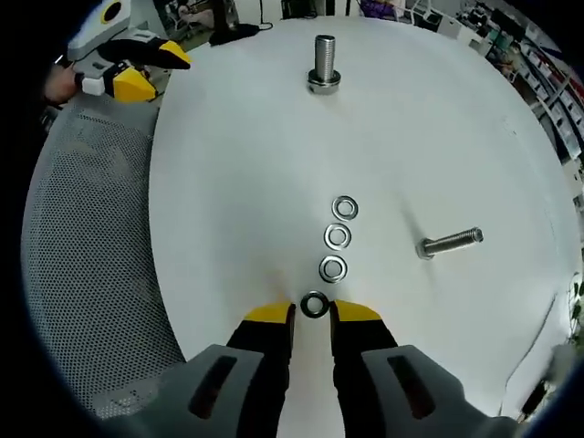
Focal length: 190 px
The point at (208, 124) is 0.0 in above the table.
